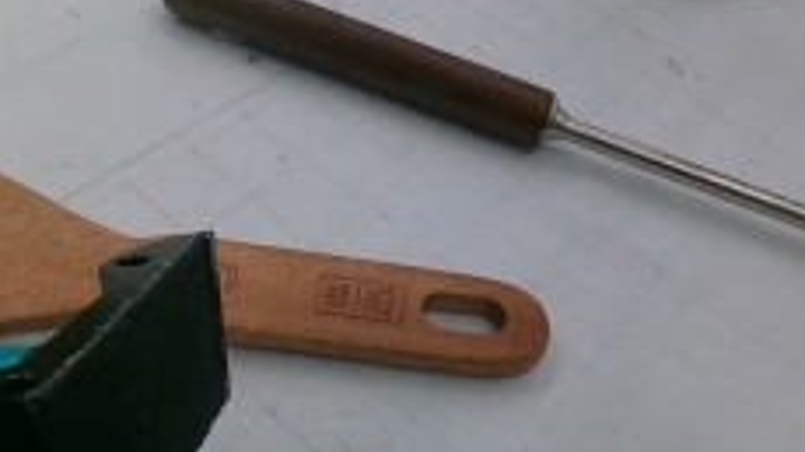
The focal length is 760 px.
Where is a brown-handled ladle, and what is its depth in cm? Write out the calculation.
Location: (285, 26)
Edge pixels: (503, 137), (524, 82)
Span in pixels = sqrt((524 - 503)^2 + (137 - 82)^2) = 59 px
True span ≈ 1.7 cm
Distance from the camera = focal length * true span / span in pixels = 760 * 1.7 / 59 = 21.9 cm
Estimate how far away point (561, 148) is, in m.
0.233
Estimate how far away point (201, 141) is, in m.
0.209
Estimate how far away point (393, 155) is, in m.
0.218
